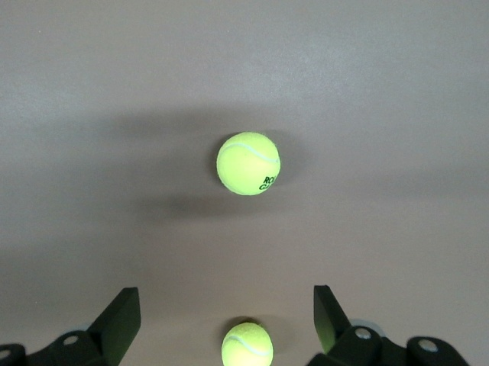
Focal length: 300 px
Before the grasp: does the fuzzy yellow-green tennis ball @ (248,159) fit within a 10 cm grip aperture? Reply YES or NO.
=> YES.
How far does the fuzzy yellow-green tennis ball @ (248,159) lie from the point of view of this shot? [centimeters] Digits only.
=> 29.7
